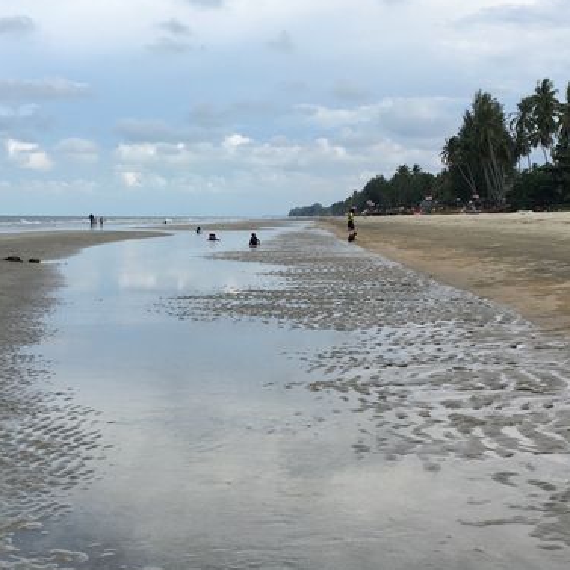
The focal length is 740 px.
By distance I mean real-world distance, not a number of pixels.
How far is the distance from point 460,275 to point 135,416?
19.1m

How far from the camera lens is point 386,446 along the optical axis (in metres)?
7.21

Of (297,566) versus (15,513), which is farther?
(15,513)

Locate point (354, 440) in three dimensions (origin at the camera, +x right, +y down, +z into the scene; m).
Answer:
(0.69, 1.54, 7.42)

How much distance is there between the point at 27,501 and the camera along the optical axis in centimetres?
583

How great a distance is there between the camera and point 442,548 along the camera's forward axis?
4.94 metres

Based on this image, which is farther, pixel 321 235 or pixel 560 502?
pixel 321 235

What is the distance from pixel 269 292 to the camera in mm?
21879

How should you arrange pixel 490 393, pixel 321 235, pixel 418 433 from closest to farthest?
1. pixel 418 433
2. pixel 490 393
3. pixel 321 235

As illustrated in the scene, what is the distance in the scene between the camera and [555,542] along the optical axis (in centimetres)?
498

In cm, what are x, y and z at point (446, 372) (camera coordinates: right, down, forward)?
(225, 122, 1046)

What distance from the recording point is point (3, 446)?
23.9 feet

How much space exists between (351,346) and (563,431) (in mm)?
5467

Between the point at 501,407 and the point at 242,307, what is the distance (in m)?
10.5

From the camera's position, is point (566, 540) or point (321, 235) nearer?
point (566, 540)

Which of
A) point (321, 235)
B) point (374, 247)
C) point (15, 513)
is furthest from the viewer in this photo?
point (321, 235)

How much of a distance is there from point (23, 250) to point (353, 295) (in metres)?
30.4

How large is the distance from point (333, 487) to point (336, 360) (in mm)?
5423

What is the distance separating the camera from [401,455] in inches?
272

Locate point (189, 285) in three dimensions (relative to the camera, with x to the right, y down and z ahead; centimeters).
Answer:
(-315, 0, 2445)

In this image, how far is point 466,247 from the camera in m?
40.5

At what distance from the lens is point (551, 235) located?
41732 millimetres

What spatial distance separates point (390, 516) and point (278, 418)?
2.92 m
